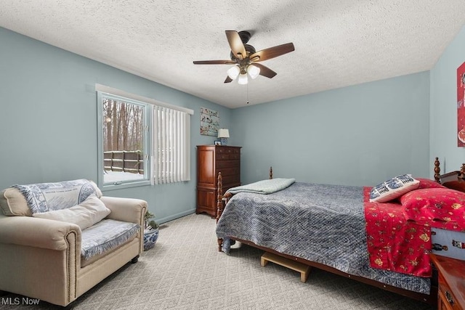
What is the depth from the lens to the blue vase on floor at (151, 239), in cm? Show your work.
Opposite edges: (148, 229), (147, 250)
True size across the view ≈ 27.7 cm
Size in pixels = √((148 - 147)² + (250 - 229)²) = 21 px
Focal length ≈ 200 px
Depth = focal length · true size / size in pixels = 200 · 27.7 / 21 = 263.8 cm
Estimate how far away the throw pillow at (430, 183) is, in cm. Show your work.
Opposite edges: (418, 187), (444, 187)
True size across the view ≈ 25.0 cm
Size in pixels = 444 - 418 = 26 px
Depth = focal length · true size / size in pixels = 200 · 25.0 / 26 = 192.3 cm
